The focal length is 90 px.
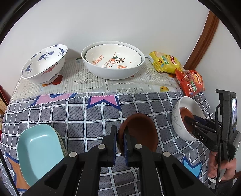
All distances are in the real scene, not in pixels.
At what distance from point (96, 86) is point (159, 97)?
188 millimetres

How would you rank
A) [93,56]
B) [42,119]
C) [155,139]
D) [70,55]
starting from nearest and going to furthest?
[155,139] → [42,119] → [93,56] → [70,55]

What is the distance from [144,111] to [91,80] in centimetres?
17.7

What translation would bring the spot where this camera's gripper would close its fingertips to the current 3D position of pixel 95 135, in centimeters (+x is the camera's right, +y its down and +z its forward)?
(-5.0, 2.9, 5.5)

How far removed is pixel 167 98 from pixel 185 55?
433 mm

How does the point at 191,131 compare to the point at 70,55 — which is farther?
the point at 70,55

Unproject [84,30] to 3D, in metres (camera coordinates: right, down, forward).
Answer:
(-0.124, -0.272, 0.239)

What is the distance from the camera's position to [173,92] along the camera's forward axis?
0.278 metres

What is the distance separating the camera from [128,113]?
0.730ft

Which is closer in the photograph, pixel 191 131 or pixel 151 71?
pixel 191 131

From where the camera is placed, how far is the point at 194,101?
21.0 centimetres

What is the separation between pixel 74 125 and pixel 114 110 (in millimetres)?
101

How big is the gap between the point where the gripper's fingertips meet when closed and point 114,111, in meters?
0.093

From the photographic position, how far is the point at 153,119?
22.3 centimetres

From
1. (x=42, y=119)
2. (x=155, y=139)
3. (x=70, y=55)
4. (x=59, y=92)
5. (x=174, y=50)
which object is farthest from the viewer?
(x=174, y=50)

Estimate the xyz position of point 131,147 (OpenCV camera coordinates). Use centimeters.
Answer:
(1.2, 3.9, 7.8)

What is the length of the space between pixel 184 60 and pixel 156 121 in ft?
1.756

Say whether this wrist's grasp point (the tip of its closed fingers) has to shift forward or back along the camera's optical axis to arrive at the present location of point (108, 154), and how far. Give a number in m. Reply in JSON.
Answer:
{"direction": "back", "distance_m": 0.059}

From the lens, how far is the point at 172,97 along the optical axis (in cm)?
26.7

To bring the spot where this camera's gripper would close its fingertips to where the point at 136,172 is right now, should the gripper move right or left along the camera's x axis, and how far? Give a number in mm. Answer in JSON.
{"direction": "right", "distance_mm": 33}

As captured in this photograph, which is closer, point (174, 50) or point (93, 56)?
point (93, 56)

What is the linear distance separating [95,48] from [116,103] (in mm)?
222

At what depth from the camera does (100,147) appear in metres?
0.076

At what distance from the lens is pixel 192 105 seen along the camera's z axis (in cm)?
21.6

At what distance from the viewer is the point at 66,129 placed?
0.177m

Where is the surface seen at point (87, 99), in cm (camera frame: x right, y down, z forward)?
(-7.5, -1.2, 21.5)

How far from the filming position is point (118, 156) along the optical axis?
6.64 inches
